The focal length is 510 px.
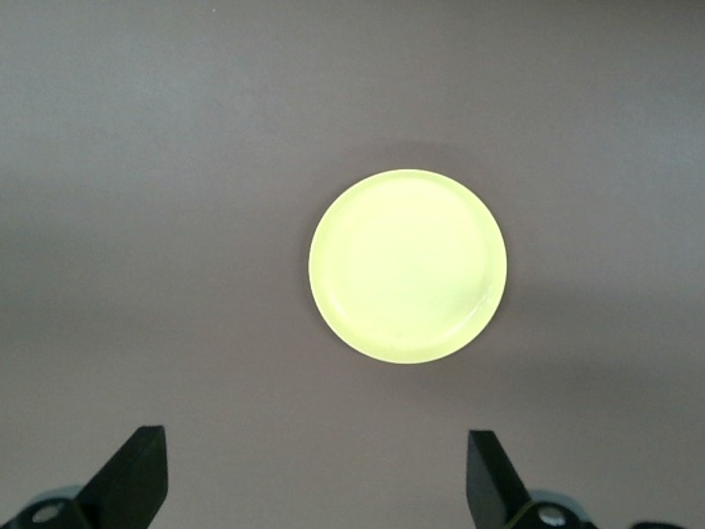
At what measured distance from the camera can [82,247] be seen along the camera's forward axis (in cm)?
51.6

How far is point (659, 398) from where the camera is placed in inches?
19.64

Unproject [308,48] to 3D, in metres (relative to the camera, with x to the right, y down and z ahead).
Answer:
(-0.041, -0.203, 0.476)

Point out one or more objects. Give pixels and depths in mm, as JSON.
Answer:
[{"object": "yellow plate", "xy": [408, 267], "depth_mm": 494}]

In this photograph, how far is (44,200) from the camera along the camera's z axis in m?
0.512

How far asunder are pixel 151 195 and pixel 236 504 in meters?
0.332

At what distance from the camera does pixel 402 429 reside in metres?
0.520

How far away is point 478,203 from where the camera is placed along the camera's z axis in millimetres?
473

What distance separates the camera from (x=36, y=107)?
50.0 centimetres

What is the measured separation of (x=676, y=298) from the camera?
1.593ft

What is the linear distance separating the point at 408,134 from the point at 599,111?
178 mm

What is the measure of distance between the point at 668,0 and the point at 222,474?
0.627 metres

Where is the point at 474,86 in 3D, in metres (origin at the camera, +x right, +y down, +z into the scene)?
(0.113, -0.166, 0.471)

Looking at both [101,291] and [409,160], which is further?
[101,291]

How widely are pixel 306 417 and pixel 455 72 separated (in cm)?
36.8

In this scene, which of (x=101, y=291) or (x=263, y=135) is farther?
(x=101, y=291)

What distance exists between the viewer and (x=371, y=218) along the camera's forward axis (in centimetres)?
48.8

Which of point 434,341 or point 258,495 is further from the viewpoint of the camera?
point 258,495
